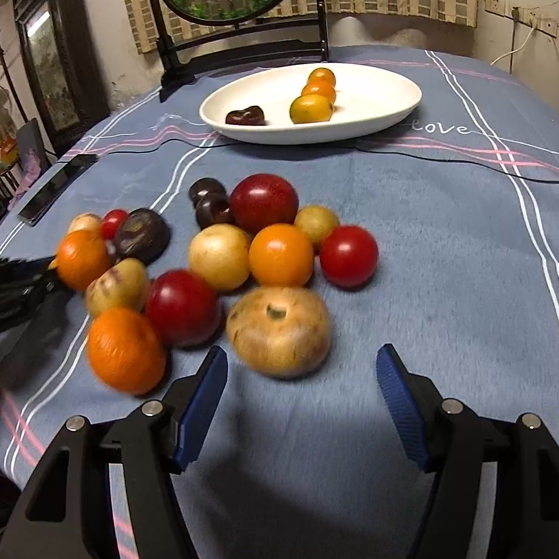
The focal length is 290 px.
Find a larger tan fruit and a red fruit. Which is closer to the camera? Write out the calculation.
Larger tan fruit: at (277, 329), depth: about 11.4 cm
Red fruit: at (348, 255), depth: about 14.1 cm
Depths: 11.4 < 14.1
Closer to the camera: larger tan fruit
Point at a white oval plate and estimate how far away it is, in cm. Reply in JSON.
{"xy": [374, 98], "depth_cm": 30.3}
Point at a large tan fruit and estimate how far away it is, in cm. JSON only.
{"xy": [123, 286], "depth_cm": 13.6}
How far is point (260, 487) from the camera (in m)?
0.098
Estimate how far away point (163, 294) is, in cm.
12.5
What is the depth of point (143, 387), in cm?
11.5
